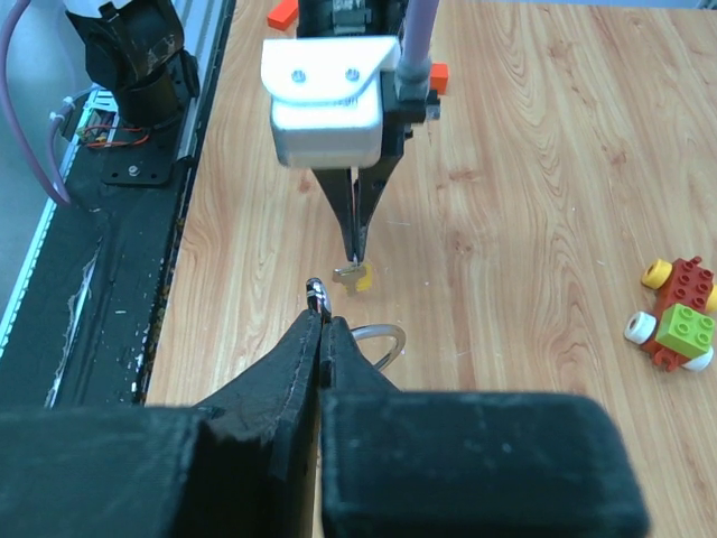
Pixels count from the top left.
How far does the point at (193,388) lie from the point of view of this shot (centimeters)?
39.2 centimeters
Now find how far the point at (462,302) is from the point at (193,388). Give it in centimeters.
24.7 centimeters
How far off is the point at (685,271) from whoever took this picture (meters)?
0.440 meters
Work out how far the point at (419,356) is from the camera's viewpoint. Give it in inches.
16.4 inches
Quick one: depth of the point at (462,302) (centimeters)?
44.5 centimeters
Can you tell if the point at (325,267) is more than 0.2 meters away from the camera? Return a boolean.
true
